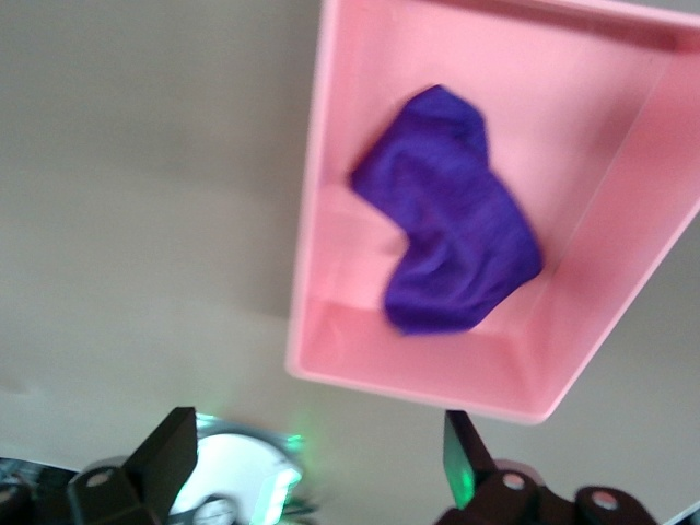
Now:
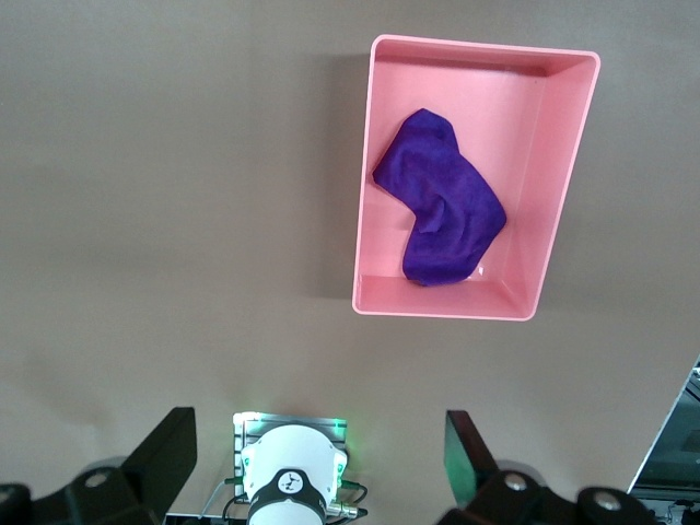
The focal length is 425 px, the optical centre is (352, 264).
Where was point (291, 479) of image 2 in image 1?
[220, 508]
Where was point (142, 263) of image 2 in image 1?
[42, 243]
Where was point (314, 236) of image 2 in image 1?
[264, 245]
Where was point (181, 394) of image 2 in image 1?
[108, 387]
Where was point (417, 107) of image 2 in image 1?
[431, 81]
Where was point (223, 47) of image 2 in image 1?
out of view
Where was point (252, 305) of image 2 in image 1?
[185, 311]
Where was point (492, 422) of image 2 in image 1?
hidden
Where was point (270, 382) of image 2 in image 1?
[213, 390]
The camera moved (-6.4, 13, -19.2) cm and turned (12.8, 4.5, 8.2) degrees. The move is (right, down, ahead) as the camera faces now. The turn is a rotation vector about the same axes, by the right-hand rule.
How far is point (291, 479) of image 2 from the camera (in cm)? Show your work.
Same point in image 1: (220, 508)
Lens distortion: small
With the camera's turn undone = (220, 508) rotated by (-12.8, -4.5, -8.2) degrees = (206, 690)
Shift in y = 690 − 479 = 211 px
Pixels from centre = 690 − 264 = 426 px
Depth = (focal length × move down − pixels from centre × move ahead) ÷ shift = (425 × 13 − 426 × (-19.2)) ÷ 211 = (5525 − (-8179.2)) ÷ 211 = 13704.2 ÷ 211 = 64.9 cm
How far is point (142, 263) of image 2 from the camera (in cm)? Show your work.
Same point in image 1: (42, 243)
Lens distortion: small
With the camera's turn undone = (42, 243) rotated by (-12.8, -4.5, -8.2) degrees = (-15, 392)
Shift in x = -15 − 142 = -157 px
Pixels from centre = -15 − 352 = -367 px
Depth = (focal length × move right − pixels from centre × move ahead) ÷ shift = (425 × (-6.4) − (-367) × (-19.2)) ÷ (-157) = (-2720 − 7046.4) ÷ (-157) = -9766.4 ÷ (-157) = 62.2 cm
